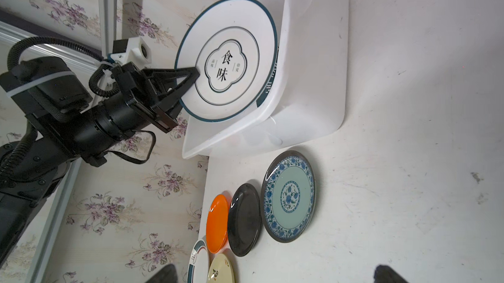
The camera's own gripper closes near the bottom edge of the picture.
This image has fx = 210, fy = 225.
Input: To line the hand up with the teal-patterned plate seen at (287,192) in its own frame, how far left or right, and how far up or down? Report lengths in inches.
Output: Right by 1.0 in and down by 5.4 in
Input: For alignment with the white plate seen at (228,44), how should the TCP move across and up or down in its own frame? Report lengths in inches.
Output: Left by 2.8 in and up by 3.7 in
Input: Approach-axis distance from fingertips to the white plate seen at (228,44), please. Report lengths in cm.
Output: 30.6 cm
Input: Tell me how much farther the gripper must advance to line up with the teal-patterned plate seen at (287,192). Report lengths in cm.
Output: 25.7 cm
